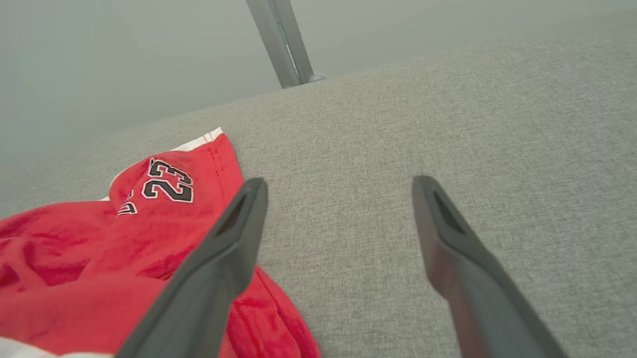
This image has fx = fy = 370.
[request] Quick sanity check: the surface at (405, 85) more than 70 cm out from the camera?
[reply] No.
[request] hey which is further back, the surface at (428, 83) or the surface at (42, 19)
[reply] The surface at (42, 19).
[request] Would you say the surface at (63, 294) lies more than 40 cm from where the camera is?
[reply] No.
